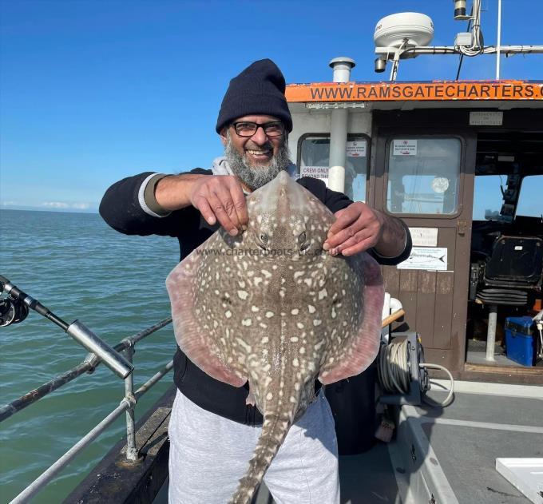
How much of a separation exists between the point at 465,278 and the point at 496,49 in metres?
2.89

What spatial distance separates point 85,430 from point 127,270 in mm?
16814

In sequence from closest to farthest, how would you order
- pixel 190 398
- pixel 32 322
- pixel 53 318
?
pixel 190 398 → pixel 53 318 → pixel 32 322

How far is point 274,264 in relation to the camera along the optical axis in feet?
5.59

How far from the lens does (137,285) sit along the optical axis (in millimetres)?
19422

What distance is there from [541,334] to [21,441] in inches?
334

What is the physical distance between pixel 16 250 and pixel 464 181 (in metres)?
33.7

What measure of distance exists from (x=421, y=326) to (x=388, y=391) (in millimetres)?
1352

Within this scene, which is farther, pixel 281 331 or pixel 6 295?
pixel 6 295

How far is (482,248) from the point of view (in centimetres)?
826

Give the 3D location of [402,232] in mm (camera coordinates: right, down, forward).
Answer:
(667, -101, 2176)

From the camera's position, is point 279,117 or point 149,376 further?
point 149,376

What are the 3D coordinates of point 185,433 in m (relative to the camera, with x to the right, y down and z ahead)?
(-0.45, 0.95, 2.24)

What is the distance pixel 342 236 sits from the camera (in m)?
1.71

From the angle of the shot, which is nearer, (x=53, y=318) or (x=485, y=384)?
(x=53, y=318)

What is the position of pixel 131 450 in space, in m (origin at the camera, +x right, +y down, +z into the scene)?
(-1.12, 1.59, 3.44)

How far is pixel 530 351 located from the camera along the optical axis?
5.89m

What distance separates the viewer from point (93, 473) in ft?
10.8

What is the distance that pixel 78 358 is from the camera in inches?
442

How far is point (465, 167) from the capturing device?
17.9 feet

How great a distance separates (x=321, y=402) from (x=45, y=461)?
6603 millimetres

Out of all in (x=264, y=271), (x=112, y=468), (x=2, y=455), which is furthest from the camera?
(x=2, y=455)

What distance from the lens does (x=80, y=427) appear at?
26.2ft
